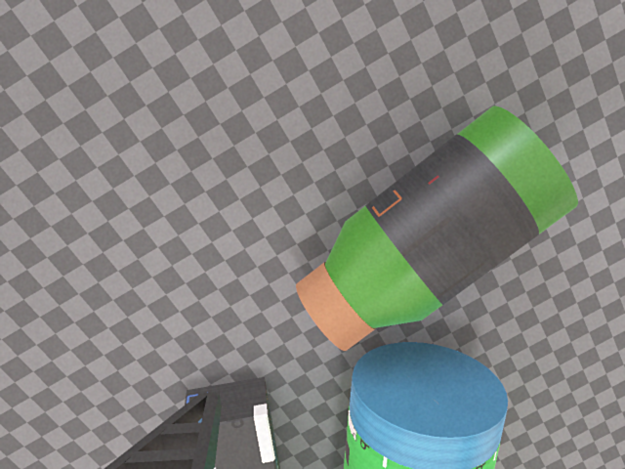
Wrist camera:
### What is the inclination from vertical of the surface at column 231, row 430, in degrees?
90

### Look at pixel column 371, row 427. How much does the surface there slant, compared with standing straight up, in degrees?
30

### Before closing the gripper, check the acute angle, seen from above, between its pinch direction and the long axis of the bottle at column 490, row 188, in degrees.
36

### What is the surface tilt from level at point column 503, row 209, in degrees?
9

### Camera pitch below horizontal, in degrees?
67

